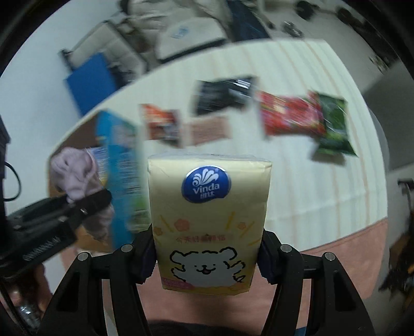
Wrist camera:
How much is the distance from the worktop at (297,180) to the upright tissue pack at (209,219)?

Approx. 23.8 cm.

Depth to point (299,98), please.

Approx. 25.6 cm.

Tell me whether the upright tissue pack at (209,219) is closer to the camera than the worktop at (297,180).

Yep.

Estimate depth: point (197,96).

Approx. 31.0 cm.

